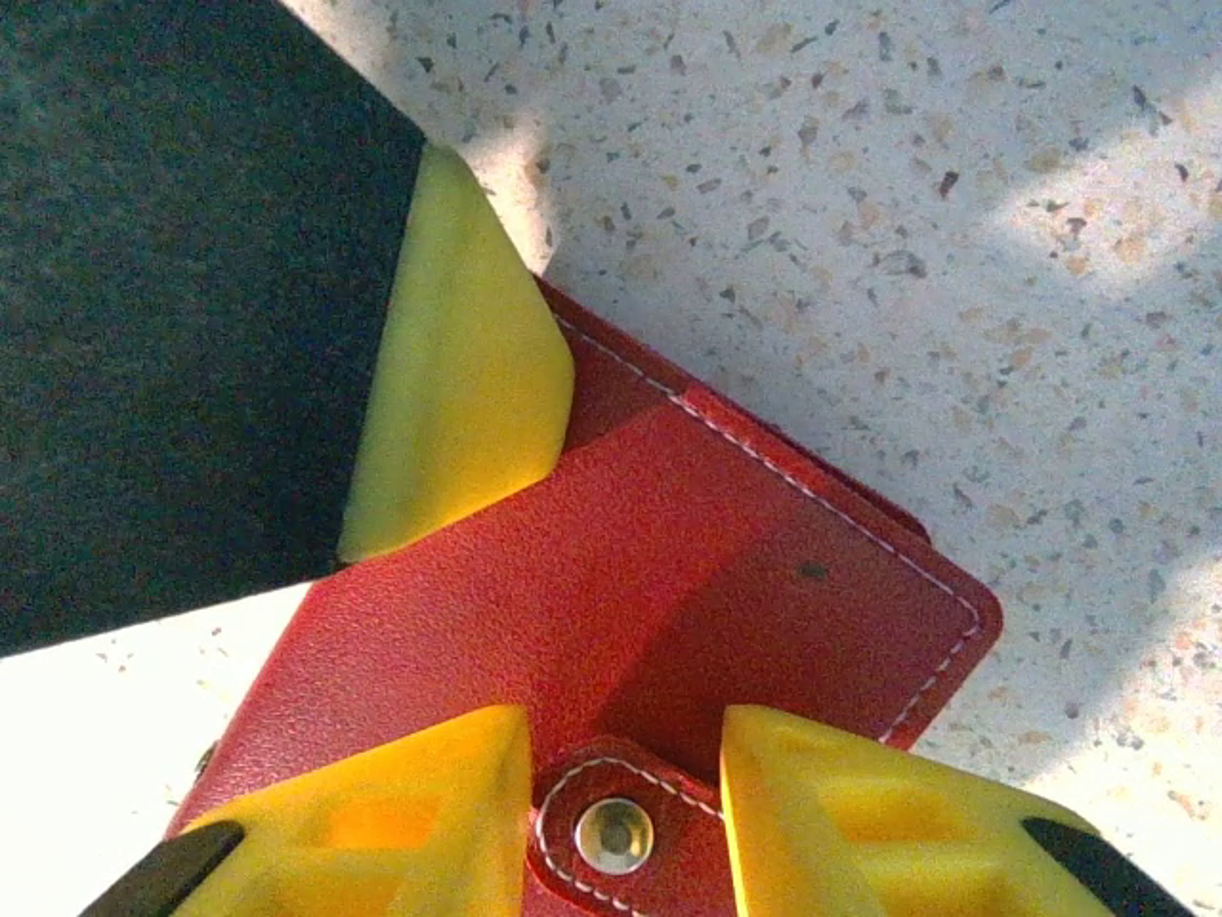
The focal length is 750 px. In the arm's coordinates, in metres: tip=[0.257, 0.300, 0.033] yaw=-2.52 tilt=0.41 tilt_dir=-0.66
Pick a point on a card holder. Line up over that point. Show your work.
Card holder: pixel (648, 574)
Going straight down, the gripper lands at: (627, 735)
Offset right in the image ≈ 0.002 m
Offset up in the image ≈ 0.020 m
Image right, in the arm's axes = (cos(yaw), sin(yaw)) = (cos(-2.52), sin(-2.52)) = (-0.813, -0.582)
Image up, in the arm's axes = (-sin(yaw), cos(yaw)) = (0.582, -0.813)
Move = offset right × image right + offset up × image up = 0.002 × (-0.813, -0.582) + 0.020 × (0.582, -0.813) = (0.010, -0.017) m
Goal = tip + move = (0.257, 0.300) + (0.010, -0.017) = (0.267, 0.283) m
Length of the move = √(0.010² + (-0.017)²) = 0.01972 m
Lined up before the move (within 0.02 m)? 0.01972 < 0.02, so yes
